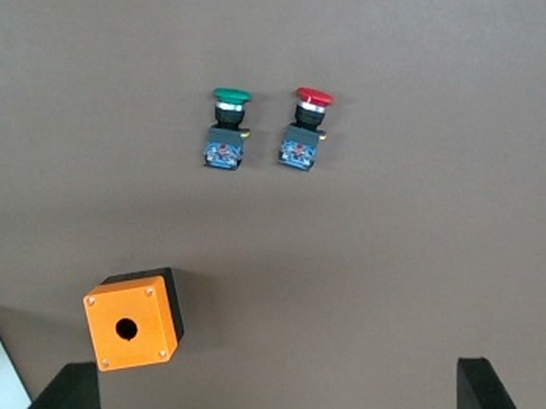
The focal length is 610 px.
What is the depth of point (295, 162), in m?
0.606
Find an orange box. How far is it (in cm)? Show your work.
Position in the image: (132, 311)
Edges: (90, 328), (179, 311)
Apparent size = √((179 − 90)² + (328 − 311)²) = 91 px
Actual size ≈ 8.8 cm
Distance from the camera = focal length × actual size / apparent size = 610 × 8.8 / 91 = 59.0 cm
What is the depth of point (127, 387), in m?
0.665
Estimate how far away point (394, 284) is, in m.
0.644
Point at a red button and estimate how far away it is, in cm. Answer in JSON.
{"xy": [309, 96], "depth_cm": 60.0}
